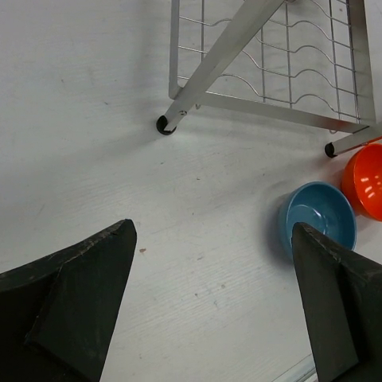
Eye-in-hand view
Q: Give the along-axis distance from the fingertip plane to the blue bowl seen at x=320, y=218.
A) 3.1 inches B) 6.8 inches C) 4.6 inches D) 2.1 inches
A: B
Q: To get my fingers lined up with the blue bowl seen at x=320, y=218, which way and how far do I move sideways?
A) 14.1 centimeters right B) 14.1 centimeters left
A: A
